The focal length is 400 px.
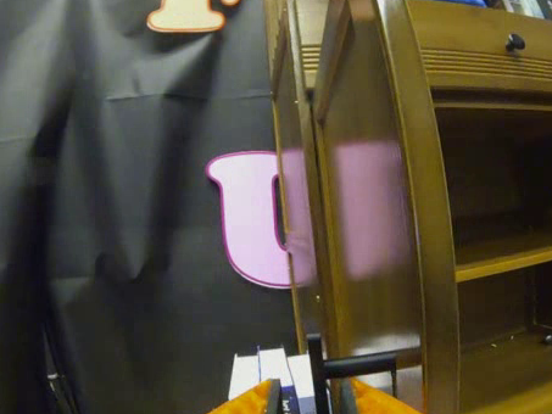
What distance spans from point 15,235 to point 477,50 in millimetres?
647

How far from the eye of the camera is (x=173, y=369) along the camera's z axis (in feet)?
2.281

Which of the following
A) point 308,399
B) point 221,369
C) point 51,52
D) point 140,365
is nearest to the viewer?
point 308,399

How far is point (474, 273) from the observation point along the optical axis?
37.5 centimetres

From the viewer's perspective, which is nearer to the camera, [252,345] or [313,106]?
[313,106]

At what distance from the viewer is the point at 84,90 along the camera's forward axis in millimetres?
635

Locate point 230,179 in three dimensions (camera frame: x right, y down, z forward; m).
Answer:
(-0.089, -0.061, 0.757)

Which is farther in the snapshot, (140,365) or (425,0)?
(140,365)

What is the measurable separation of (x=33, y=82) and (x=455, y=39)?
23.62 inches

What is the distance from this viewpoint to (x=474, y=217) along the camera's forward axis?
74.8 cm

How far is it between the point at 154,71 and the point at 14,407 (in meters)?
0.713

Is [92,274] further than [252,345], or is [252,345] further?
[252,345]

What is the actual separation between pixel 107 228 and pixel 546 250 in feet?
2.218

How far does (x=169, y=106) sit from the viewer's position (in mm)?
718

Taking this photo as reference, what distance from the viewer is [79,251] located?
22.70 inches

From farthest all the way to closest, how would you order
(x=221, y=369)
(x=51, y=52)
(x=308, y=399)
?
(x=221, y=369) → (x=51, y=52) → (x=308, y=399)

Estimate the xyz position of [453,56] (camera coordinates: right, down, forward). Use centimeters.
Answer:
(20.1, -19.6, 38.2)

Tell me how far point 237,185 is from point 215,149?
9.3cm

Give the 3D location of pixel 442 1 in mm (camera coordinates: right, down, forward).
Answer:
(206, -297, 397)

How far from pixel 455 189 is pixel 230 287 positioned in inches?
20.14

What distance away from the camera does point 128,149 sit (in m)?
0.687

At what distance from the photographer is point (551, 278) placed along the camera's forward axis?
67.8cm

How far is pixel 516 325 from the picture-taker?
750mm
